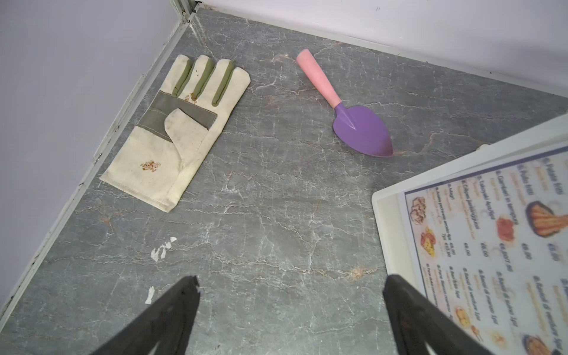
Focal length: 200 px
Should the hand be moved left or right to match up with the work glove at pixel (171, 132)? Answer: Going by the photo, left.
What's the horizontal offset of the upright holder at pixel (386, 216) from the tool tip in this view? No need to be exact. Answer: Roughly 13 cm right.
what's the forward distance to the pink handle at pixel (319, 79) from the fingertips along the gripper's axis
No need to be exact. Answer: The pink handle at pixel (319, 79) is 29 cm ahead.
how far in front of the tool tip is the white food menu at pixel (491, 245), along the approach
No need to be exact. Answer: The white food menu at pixel (491, 245): 4 cm.
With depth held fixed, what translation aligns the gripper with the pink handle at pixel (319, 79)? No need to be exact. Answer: 5 cm right and 7 cm up, then it's aligned.
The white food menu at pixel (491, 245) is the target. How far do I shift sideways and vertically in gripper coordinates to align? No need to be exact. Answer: The alignment correction needed for the white food menu at pixel (491, 245) in the gripper's frame is 15 cm right and 2 cm down.
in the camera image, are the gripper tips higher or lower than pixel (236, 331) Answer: In the camera image, the gripper tips appear higher than pixel (236, 331).
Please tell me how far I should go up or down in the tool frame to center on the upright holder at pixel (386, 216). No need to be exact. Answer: The up/down move of the end effector in its own frame that lines it up with the upright holder at pixel (386, 216) is 7 cm down.
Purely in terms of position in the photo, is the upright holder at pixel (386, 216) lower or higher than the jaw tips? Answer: In the photo, the upright holder at pixel (386, 216) appears higher than the jaw tips.
